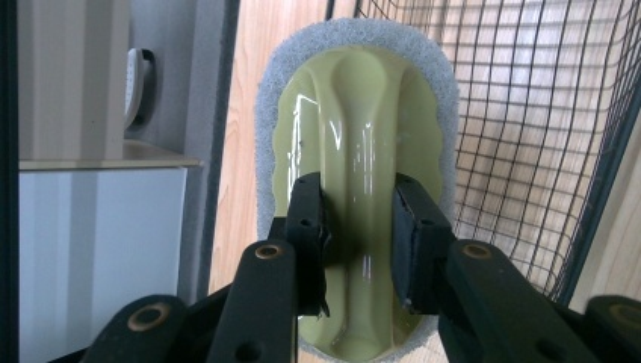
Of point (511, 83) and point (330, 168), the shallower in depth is point (330, 168).
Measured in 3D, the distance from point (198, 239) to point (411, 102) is one hundred fifty-seven centimetres.
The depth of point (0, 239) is seventy centimetres.
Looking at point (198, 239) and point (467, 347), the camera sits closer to point (467, 347).
